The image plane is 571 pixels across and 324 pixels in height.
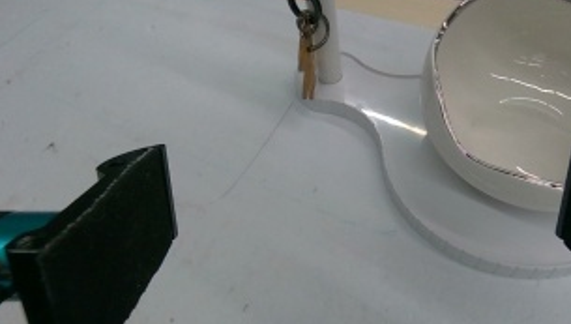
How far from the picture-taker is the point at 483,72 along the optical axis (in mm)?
252

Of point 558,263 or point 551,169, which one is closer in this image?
point 558,263

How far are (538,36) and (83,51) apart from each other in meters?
0.406

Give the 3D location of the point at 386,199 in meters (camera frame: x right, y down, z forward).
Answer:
(0.069, 0.025, 0.271)

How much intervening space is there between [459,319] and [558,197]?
87 mm

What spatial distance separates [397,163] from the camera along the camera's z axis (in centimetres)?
27.0

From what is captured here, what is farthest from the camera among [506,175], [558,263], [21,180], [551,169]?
[21,180]

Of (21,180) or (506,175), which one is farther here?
(21,180)

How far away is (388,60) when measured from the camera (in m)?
0.341

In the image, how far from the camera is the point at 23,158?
350mm

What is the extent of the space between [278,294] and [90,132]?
217mm

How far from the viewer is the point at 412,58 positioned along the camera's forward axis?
33.7cm

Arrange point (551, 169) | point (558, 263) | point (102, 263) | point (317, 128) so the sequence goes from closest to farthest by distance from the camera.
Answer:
point (102, 263), point (558, 263), point (551, 169), point (317, 128)

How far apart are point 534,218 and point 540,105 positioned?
7.5cm

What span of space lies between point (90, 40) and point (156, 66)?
0.317ft

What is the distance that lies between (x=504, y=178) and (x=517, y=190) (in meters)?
0.010

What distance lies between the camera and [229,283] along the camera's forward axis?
0.851 ft

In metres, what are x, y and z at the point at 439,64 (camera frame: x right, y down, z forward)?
(0.091, -0.057, 0.230)

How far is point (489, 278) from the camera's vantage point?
232 mm

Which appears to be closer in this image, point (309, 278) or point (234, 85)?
point (309, 278)

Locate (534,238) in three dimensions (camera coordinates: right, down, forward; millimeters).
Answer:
(145, 45, 226)

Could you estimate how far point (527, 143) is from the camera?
25.3cm

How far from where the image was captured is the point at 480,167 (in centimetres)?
19.9
